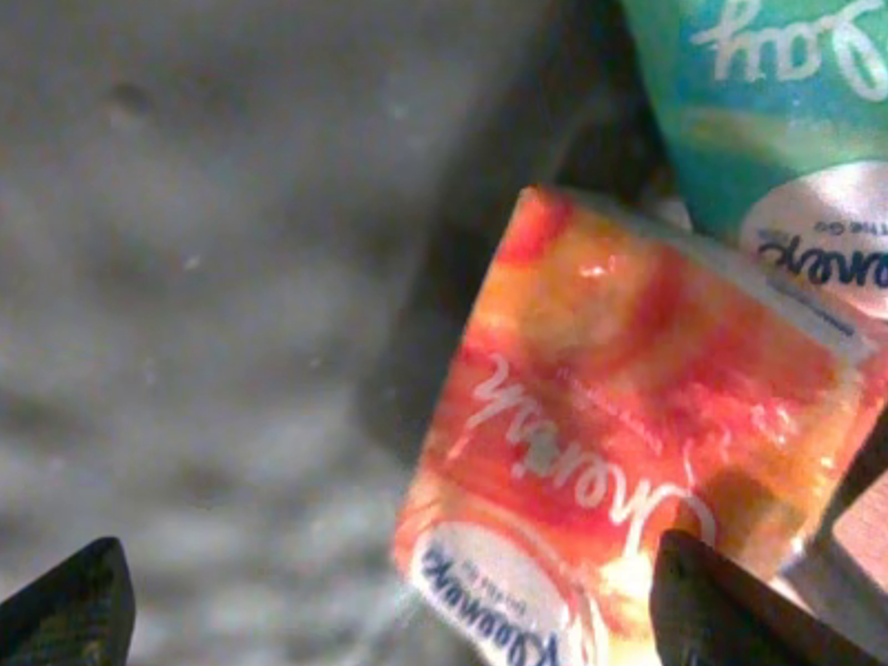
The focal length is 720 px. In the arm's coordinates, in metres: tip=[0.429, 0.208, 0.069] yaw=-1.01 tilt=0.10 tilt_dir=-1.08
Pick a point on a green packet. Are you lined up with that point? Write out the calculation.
Green packet: at (842, 194)
Where the gripper would land: (367, 383)
Error right in the picture ≈ 0.059 m
Error up in the picture ≈ 0.047 m
Picture right, in the arm's axes = (cos(yaw), sin(yaw)) = (cos(-1.01), sin(-1.01)) = (0.532, -0.847)
Picture up, in the arm's axes = (-sin(yaw), cos(yaw)) = (0.847, 0.532)
Move = error right × picture right + error up × picture up = 0.059 × (0.532, -0.847) + 0.047 × (0.847, 0.532) = (0.071, -0.025) m
New position = tip + move = (0.429, 0.208) + (0.071, -0.025) = (0.500, 0.183) m
Length of the move = √(0.071² + (-0.025)²) = 0.075 m
Lined up (within 0.02 m)? 0.075 ≥ 0.02, so no
